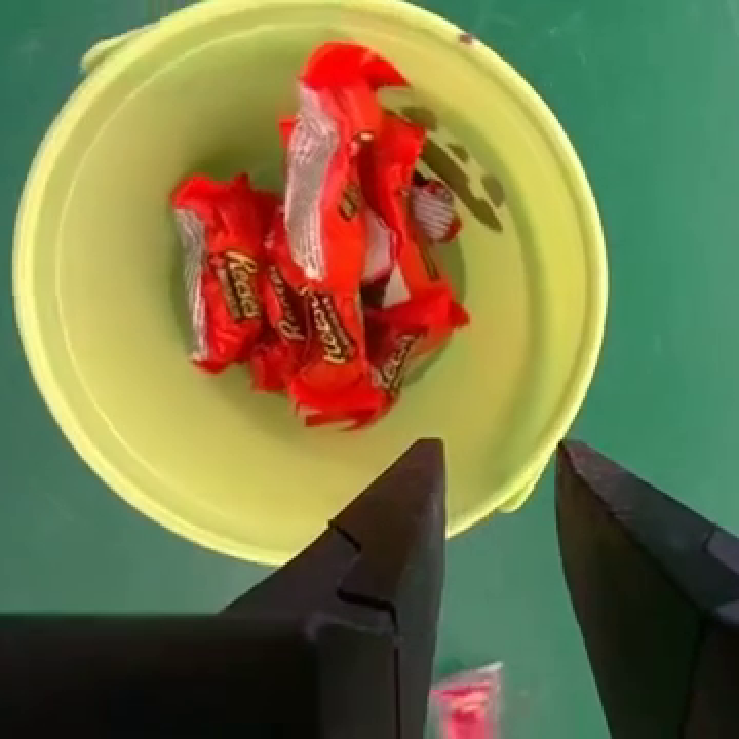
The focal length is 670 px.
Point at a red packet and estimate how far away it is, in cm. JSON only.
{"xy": [220, 208], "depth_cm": 22.5}
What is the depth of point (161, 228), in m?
0.224
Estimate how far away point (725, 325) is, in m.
0.310
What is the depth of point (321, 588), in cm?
6.1
